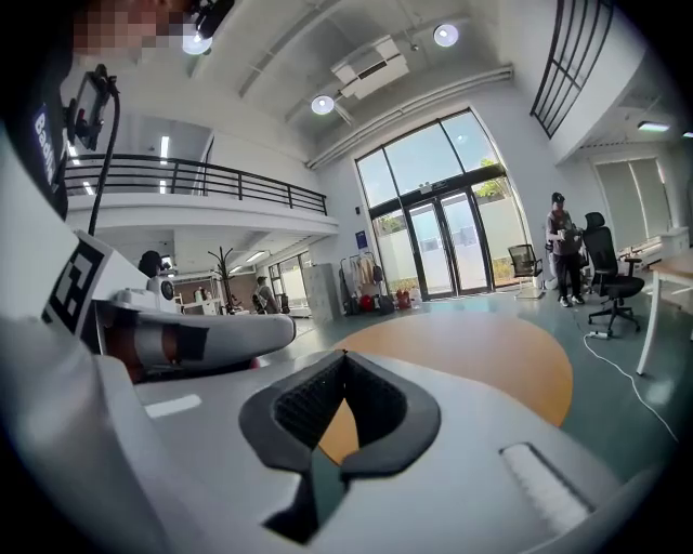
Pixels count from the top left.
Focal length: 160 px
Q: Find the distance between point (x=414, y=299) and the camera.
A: Roughly 3.44 m.
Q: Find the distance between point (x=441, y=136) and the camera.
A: Roughly 2.88 m.
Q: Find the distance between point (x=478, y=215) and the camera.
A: Roughly 2.81 m.
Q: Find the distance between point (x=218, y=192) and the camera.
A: Roughly 2.35 m.
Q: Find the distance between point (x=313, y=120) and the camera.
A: Roughly 3.64 m.
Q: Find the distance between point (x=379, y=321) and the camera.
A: Roughly 3.10 m.
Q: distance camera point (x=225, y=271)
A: Roughly 1.55 m.
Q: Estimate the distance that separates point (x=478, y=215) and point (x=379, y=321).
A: Roughly 3.03 m.
